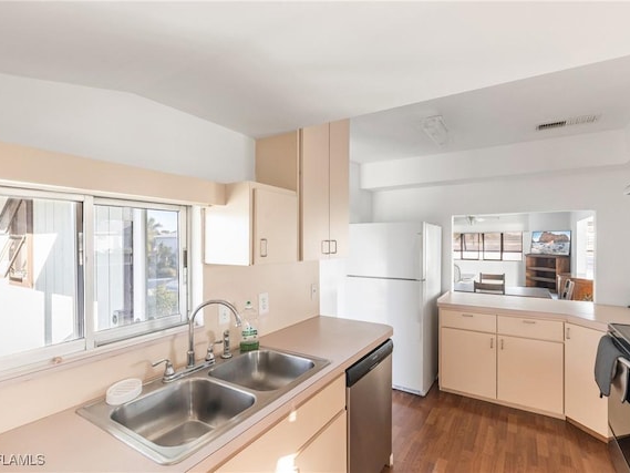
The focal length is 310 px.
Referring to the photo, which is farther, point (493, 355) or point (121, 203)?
point (493, 355)

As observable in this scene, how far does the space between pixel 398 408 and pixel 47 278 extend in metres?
2.67

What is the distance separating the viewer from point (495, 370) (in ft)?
8.84

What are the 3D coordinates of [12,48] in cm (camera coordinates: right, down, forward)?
(-88, -55, 94)

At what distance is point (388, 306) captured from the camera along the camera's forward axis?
3.00 metres

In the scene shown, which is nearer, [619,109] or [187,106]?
[187,106]

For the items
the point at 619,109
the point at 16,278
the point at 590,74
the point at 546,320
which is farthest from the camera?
the point at 546,320

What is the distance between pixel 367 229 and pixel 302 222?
1420mm

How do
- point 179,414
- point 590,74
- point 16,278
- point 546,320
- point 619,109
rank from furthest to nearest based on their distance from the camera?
point 546,320, point 619,109, point 590,74, point 179,414, point 16,278

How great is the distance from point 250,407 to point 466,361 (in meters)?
2.36

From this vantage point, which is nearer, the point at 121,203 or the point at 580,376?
the point at 121,203

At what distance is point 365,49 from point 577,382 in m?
2.83

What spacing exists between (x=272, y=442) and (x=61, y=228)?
1128 mm

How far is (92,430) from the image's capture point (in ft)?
3.33

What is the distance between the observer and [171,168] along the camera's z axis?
5.05ft

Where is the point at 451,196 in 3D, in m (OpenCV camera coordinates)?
(1.49, -0.43, 3.40)

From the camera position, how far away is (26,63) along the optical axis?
103cm

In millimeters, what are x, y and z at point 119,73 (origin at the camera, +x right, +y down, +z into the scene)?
(-724, -602, 1183)

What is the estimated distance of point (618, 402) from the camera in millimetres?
1819

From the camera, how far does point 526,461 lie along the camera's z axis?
203cm

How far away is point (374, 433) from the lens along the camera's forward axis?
183 cm

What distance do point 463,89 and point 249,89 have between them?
0.91m

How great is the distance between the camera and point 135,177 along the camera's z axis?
122 cm
